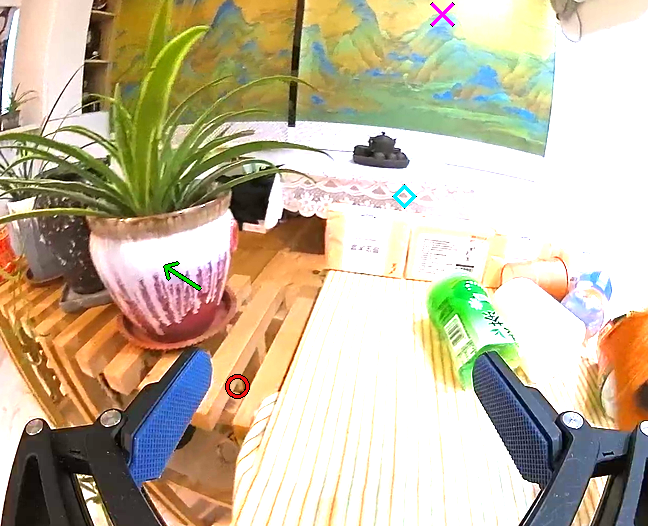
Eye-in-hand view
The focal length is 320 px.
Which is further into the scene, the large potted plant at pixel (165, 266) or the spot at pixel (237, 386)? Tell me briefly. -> The spot at pixel (237, 386), it's more distant.
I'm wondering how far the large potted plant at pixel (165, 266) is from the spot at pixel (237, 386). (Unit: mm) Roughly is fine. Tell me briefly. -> About 133 mm, straight-line.
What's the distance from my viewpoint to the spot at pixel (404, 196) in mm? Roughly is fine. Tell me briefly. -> That's 1043 mm.
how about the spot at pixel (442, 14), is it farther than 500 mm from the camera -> yes
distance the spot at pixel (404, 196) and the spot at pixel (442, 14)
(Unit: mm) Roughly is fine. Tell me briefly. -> My estimate is 1171 mm.
